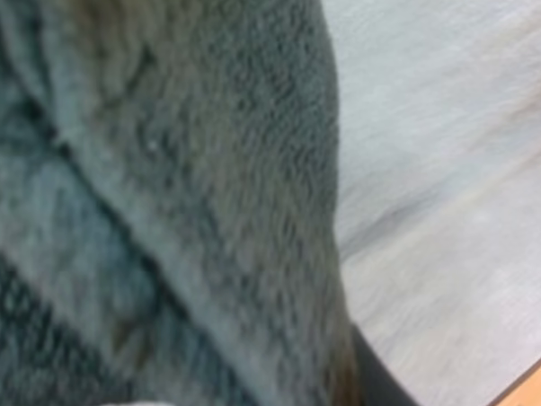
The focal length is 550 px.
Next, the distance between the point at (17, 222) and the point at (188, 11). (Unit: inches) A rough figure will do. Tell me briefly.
2 inches

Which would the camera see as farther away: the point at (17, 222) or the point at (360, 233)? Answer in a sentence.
The point at (360, 233) is deeper.

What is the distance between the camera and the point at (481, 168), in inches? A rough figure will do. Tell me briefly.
Close to 12 inches.

